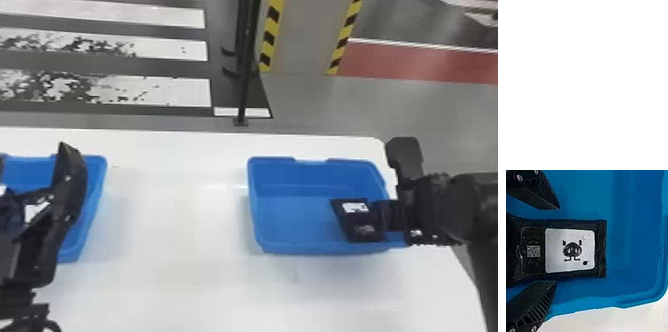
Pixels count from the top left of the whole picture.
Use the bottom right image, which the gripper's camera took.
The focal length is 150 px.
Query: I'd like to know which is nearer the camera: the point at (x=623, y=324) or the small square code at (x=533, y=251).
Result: small square code at (x=533, y=251)
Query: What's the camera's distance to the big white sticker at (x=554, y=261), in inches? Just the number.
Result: 7.6
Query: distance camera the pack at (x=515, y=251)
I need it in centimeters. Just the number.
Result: 18.4
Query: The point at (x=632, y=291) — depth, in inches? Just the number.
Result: 7.7
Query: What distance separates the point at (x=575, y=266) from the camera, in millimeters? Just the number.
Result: 204
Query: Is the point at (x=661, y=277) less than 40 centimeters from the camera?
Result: yes
